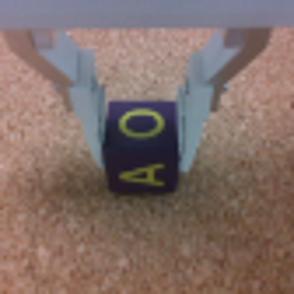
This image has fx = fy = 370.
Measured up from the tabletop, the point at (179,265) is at 0.0 centimetres.
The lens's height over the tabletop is 16.2 centimetres.
